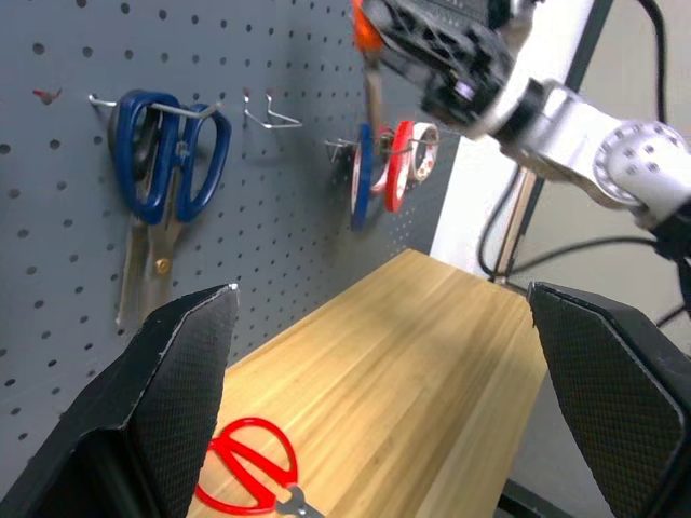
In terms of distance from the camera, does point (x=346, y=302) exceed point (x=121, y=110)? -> Yes.
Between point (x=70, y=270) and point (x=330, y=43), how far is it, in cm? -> About 27.9 cm.
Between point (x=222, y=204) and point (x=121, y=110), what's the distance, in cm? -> About 11.9 cm.
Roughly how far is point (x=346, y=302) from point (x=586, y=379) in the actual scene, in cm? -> About 52.6 cm.
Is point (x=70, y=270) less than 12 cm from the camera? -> No.
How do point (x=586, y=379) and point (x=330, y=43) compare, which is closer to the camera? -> Point (x=586, y=379).
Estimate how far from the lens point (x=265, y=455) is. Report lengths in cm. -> About 37.1 cm.
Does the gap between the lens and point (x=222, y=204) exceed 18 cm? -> Yes.
